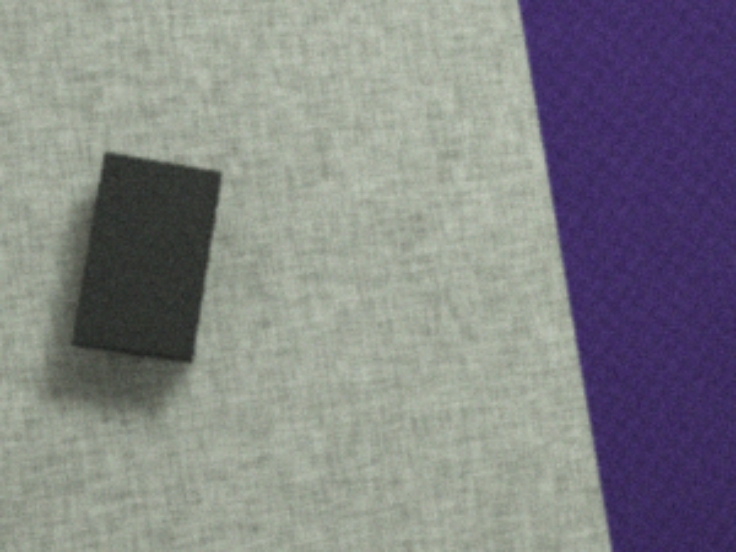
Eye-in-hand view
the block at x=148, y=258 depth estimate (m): 0.424
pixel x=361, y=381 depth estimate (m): 0.459
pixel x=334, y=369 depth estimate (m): 0.458
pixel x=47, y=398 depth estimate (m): 0.439
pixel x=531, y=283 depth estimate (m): 0.475
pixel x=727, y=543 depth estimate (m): 1.203
